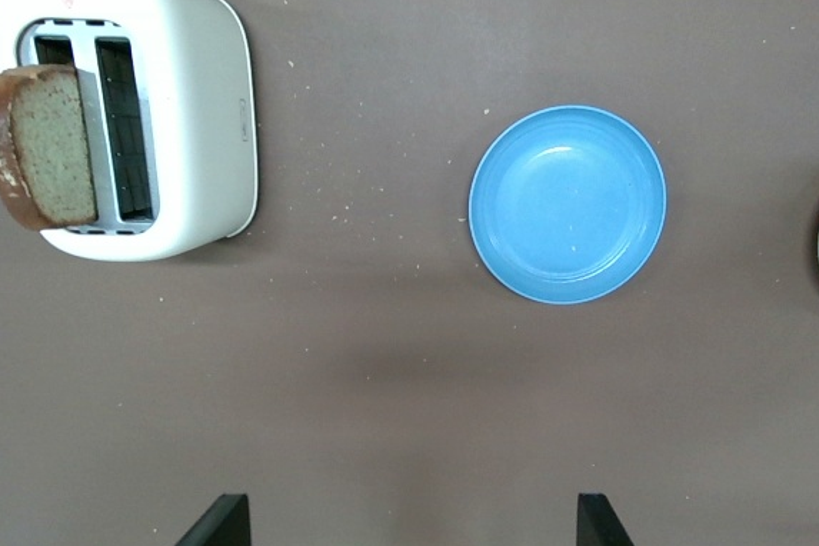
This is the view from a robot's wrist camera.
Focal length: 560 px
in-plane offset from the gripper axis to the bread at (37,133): Left: 25.7 cm and up: 15.0 cm.
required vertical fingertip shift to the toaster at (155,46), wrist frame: Up: 21.8 cm.
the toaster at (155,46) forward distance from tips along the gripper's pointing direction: 24.1 cm.
